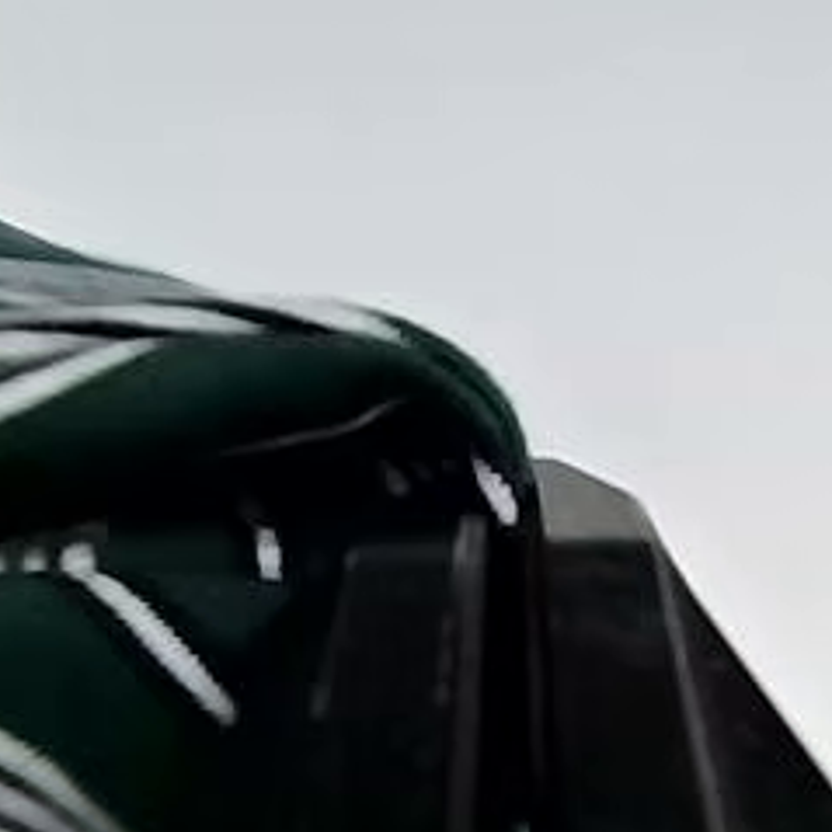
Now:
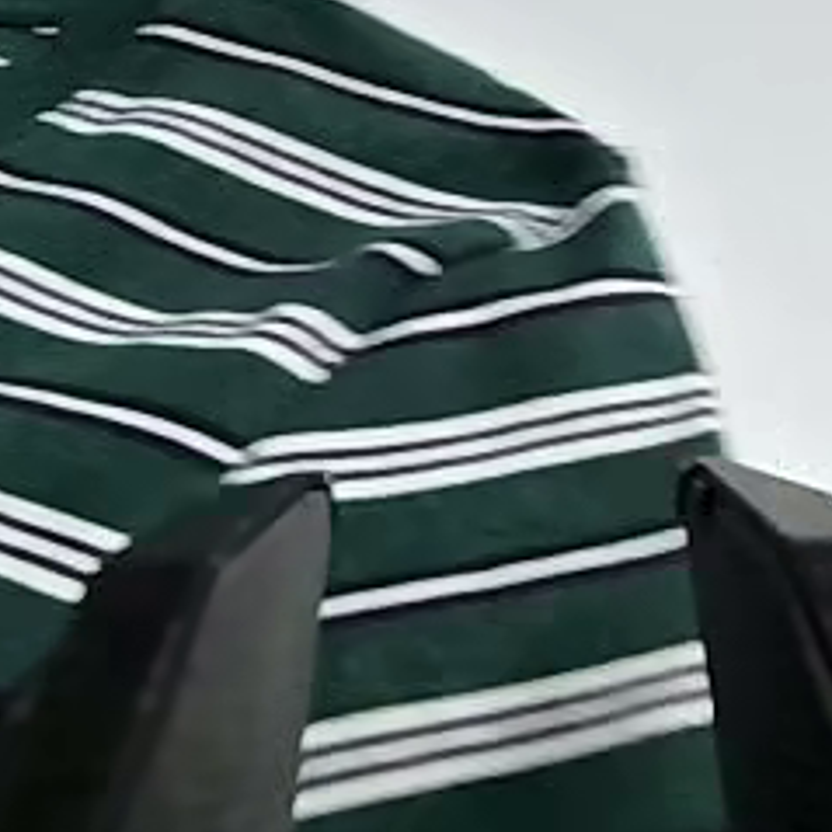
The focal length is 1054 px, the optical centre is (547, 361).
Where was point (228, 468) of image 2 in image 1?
hidden
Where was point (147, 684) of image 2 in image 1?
on the gripper
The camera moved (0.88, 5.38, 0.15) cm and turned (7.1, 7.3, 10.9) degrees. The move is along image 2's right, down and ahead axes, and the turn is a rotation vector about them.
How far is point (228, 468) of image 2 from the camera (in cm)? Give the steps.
Match in image 1: hidden, so can't triangulate
Estimated depth ≈ 14.7 cm
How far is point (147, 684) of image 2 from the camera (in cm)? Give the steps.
Match in image 1: it moves with the camera, so can't triangulate
Estimated depth ≈ 6.7 cm
